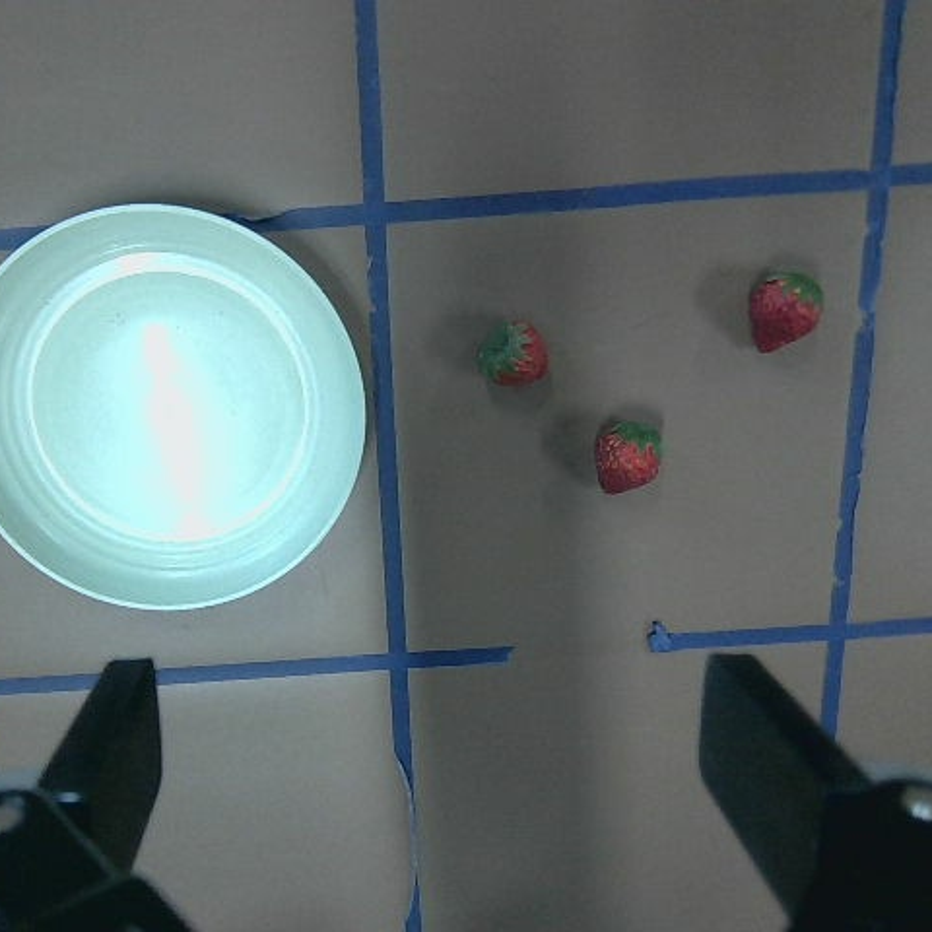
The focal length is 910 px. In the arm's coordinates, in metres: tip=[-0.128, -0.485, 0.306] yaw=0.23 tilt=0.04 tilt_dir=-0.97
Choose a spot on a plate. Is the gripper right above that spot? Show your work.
Plate: pixel (160, 397)
Where the gripper would land: (389, 390)
Error right in the picture ≈ -0.113 m
Error up in the picture ≈ 0.000 m
Picture right, in the arm's axes = (cos(yaw), sin(yaw)) = (cos(0.23), sin(0.23)) = (0.974, 0.228)
Picture up, in the arm's axes = (-sin(yaw), cos(yaw)) = (-0.228, 0.974)
Move = error right × picture right + error up × picture up = -0.113 × (0.974, 0.228) + 0.000 × (-0.228, 0.974) = (-0.110, -0.026) m
Goal = tip + move = (-0.128, -0.485) + (-0.110, -0.026) = (-0.238, -0.511) m
Distance to move = √((-0.110)² + (-0.026)²) = 0.113 m
Lined up (within 0.02 m)? 0.113 ≥ 0.02, so no
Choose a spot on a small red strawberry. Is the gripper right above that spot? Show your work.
Small red strawberry: pixel (785, 305)
Where the gripper would land: (389, 390)
Error right in the picture ≈ 0.182 m
Error up in the picture ≈ 0.042 m
Picture right, in the arm's axes = (cos(yaw), sin(yaw)) = (cos(0.23), sin(0.23)) = (0.974, 0.228)
Picture up, in the arm's axes = (-sin(yaw), cos(yaw)) = (-0.228, 0.974)
Move = error right × picture right + error up × picture up = 0.182 × (0.974, 0.228) + 0.042 × (-0.228, 0.974) = (0.168, 0.082) m
Goal = tip + move = (-0.128, -0.485) + (0.168, 0.082) = (0.040, -0.403) m
Distance to move = √(0.168² + 0.082²) = 0.187 m
Lined up (within 0.02 m)? 0.187 ≥ 0.02, so no
